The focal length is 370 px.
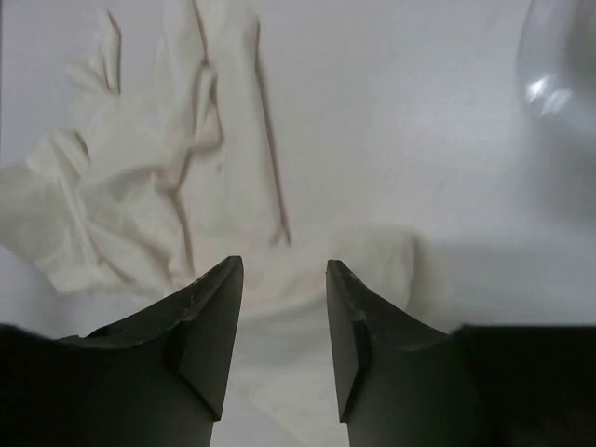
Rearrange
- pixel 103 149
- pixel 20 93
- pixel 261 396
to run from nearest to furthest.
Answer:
pixel 261 396
pixel 103 149
pixel 20 93

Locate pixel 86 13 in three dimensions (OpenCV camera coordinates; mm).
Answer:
(-297, -302, 504)

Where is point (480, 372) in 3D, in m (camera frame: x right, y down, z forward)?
(0.016, 0.013, 0.032)

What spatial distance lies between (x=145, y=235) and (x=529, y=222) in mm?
378

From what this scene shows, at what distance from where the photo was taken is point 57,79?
55.2 centimetres

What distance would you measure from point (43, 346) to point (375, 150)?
0.260 meters

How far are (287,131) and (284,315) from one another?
15.9 cm

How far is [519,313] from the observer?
0.221 metres

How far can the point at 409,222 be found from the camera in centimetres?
25.8

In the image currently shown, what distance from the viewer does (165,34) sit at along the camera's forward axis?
0.409 m

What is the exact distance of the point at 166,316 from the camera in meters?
0.086

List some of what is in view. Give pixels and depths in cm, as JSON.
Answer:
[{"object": "cloth", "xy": [140, 186], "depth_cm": 42.9}]

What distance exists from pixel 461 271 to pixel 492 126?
0.095 m

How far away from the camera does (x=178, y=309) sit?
9.0 cm

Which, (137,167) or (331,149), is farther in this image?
(137,167)

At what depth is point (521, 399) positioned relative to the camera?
30 mm

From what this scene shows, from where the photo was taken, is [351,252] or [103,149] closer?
[351,252]

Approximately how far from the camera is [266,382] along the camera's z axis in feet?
1.077
